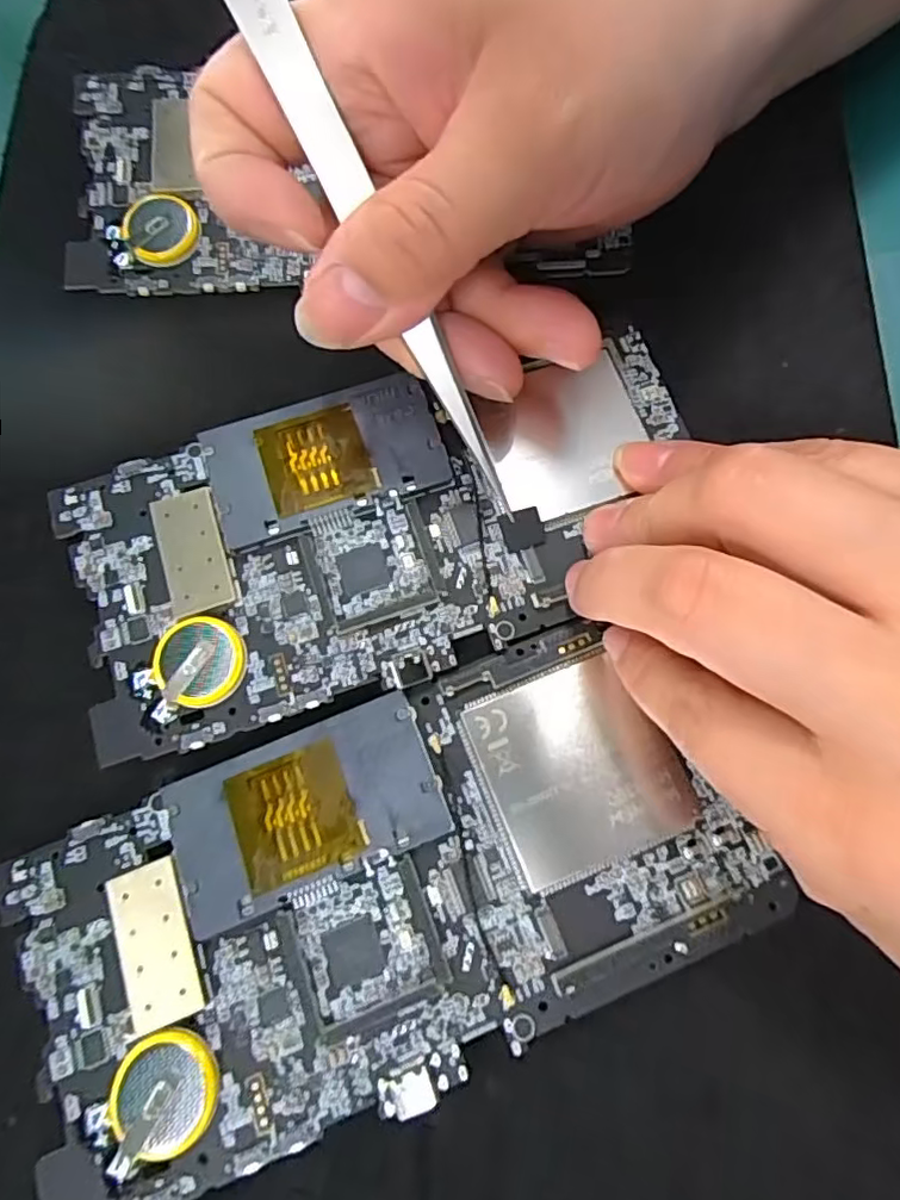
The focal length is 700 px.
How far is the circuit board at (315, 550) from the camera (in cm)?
17.1
